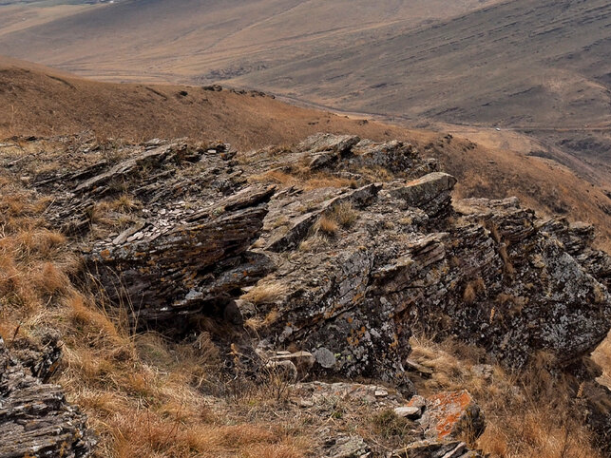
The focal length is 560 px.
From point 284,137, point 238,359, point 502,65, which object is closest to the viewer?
point 238,359

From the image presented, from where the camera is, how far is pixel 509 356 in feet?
30.2

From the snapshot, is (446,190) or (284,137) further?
(284,137)

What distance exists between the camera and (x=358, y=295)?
725cm

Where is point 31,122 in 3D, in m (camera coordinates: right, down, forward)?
(-13.71, -5.46, 30.14)

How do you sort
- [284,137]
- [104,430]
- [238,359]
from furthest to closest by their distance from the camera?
[284,137] > [238,359] > [104,430]

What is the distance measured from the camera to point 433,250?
27.6ft

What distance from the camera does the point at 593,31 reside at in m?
70.4

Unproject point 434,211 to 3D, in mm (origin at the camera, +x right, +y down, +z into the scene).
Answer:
(2313, -314, 9813)

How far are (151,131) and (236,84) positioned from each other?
4944 centimetres

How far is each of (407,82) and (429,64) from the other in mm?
5962

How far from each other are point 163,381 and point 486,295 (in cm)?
585

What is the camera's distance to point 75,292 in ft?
20.0

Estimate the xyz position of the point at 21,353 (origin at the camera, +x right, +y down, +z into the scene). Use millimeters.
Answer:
(-2099, 923, 4501)

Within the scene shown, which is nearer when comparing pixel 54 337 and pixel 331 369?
pixel 54 337

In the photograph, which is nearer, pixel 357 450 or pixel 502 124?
pixel 357 450

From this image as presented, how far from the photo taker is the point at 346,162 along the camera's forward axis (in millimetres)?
11924

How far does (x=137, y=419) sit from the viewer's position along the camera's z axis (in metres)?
4.66

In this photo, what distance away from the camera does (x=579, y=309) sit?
33.3 ft

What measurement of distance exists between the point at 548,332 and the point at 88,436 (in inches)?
321

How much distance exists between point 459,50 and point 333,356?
77.8 metres

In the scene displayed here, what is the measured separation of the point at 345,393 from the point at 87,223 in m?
3.78

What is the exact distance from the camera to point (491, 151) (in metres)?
37.1
